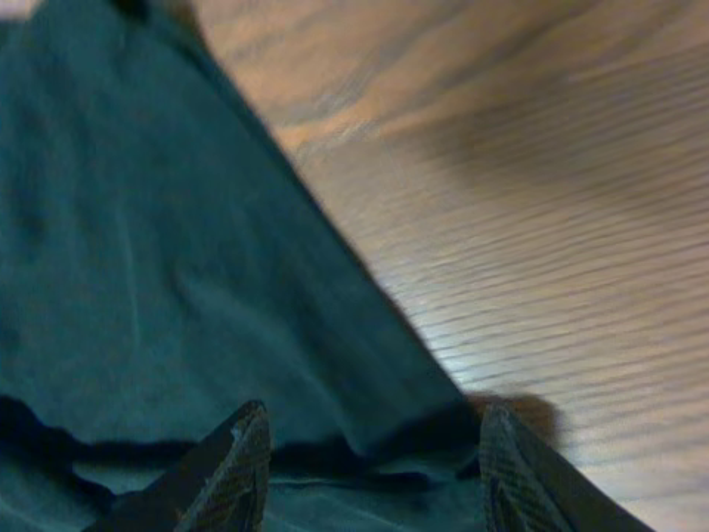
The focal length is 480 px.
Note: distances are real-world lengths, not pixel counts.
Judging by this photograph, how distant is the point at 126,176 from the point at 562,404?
0.216m

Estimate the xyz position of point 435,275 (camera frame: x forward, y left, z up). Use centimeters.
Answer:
(19.7, -3.3, -0.4)

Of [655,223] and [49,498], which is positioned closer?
[655,223]

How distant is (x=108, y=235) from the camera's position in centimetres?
23.1

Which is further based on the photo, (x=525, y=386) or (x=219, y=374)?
(x=219, y=374)

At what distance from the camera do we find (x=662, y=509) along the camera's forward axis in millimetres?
184

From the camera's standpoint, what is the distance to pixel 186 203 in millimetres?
220

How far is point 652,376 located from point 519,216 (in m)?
0.080

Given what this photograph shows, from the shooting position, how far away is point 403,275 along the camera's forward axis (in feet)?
0.656

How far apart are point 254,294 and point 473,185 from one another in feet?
0.345

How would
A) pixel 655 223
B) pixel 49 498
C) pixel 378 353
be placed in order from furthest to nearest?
pixel 49 498
pixel 378 353
pixel 655 223

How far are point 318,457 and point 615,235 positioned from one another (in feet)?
0.509

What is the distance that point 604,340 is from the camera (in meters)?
0.183

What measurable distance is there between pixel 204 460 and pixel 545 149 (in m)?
0.163

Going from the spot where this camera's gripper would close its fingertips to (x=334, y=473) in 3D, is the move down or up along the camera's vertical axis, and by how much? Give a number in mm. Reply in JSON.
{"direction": "down", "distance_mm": 58}

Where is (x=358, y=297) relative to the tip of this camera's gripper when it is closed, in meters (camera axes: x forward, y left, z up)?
(0.110, 0.002, 0.021)

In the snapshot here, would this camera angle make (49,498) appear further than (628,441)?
Yes

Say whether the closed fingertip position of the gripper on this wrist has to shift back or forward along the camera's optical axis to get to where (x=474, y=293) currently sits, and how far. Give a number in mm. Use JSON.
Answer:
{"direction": "forward", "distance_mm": 98}

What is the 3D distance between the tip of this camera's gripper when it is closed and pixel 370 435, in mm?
118

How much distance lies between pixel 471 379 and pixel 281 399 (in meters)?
0.085

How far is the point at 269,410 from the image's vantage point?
220mm

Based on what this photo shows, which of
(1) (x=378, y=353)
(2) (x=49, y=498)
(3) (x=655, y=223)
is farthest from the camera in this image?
(2) (x=49, y=498)

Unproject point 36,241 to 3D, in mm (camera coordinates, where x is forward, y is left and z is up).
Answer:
(241, 156, 12)

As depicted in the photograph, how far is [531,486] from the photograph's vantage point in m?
0.065

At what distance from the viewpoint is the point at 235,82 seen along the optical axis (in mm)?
209

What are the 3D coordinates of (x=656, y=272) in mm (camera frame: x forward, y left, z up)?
(175, -114, -3)

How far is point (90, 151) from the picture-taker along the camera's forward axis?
229 millimetres
